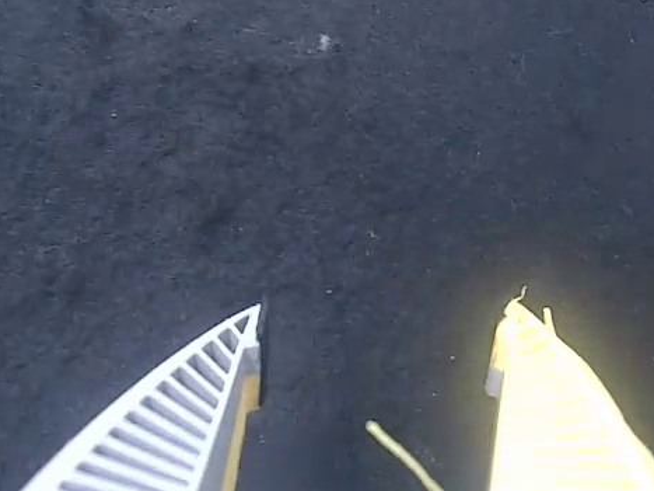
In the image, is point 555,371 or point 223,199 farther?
point 223,199

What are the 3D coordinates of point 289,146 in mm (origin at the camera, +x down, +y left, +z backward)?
(-34, 13, -222)

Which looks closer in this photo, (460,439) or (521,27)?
(460,439)

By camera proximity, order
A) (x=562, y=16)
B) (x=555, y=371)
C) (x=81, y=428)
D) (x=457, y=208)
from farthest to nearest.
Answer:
1. (x=562, y=16)
2. (x=457, y=208)
3. (x=81, y=428)
4. (x=555, y=371)

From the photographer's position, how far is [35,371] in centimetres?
17.1

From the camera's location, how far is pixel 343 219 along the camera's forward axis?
0.690ft

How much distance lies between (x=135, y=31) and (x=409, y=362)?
6.12 inches

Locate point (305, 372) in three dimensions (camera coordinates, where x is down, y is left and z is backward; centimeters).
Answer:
(3.6, 0.6, -18.2)

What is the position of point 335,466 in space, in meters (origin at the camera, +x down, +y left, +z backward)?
(0.059, -0.002, -0.171)

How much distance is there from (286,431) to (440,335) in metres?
0.06

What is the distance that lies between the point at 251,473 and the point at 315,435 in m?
0.02

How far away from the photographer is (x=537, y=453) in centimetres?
9.4

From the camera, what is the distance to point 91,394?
6.70 inches

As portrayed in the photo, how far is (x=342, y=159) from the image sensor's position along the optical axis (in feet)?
0.73

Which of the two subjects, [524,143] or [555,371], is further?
[524,143]

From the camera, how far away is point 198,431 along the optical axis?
0.10m

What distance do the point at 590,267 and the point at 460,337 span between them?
0.191 ft

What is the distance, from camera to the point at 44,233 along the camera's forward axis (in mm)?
191

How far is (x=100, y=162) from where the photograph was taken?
0.21 metres

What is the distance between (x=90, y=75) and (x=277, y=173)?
0.07 meters

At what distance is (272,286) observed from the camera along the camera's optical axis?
194 mm

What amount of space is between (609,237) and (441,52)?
0.326ft

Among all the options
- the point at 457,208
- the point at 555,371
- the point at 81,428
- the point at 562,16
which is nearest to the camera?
the point at 555,371
